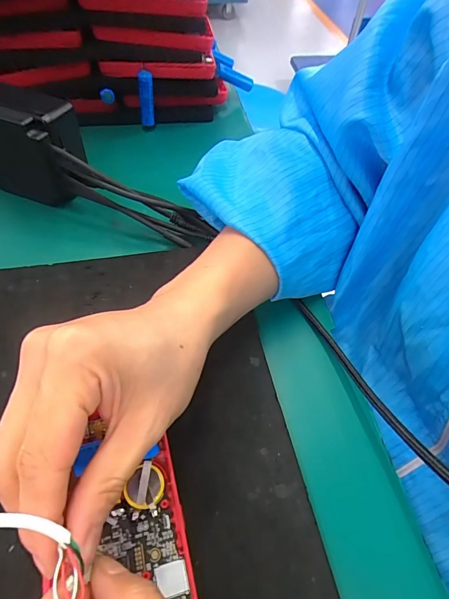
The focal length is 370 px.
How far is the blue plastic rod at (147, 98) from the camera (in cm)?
38.8
